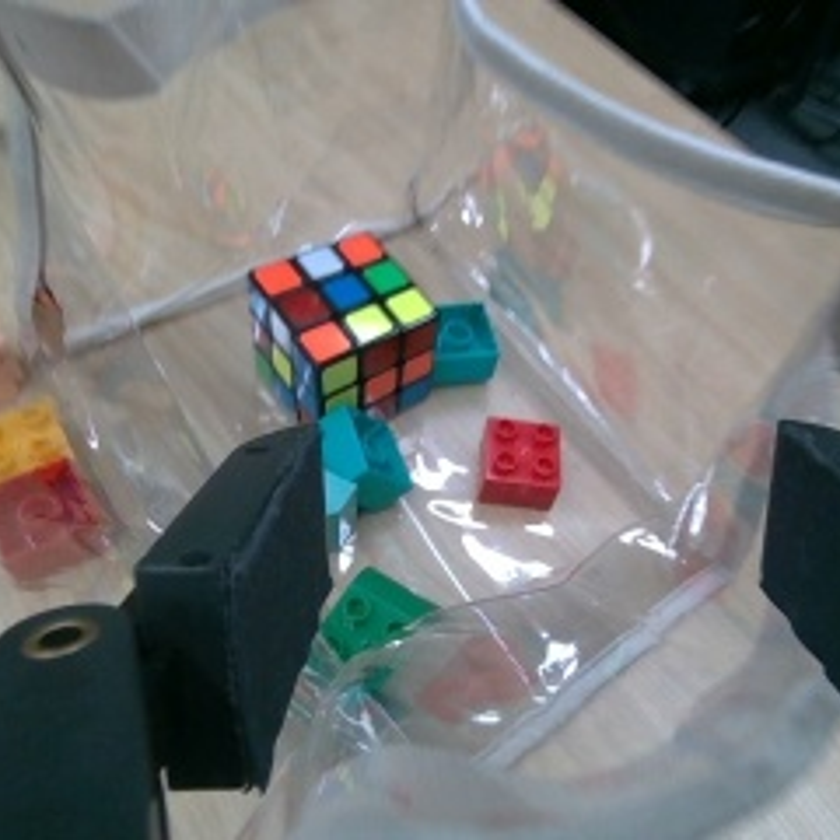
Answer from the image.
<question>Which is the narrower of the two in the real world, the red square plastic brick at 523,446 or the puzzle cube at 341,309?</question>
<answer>red square plastic brick</answer>
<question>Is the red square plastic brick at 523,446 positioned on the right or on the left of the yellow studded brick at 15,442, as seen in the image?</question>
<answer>right</answer>
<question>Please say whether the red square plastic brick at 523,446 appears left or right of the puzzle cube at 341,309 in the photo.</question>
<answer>right</answer>
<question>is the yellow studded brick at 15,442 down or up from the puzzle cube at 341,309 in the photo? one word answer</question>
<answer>down</answer>
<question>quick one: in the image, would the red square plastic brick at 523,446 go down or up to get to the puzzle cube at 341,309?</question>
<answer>up</answer>
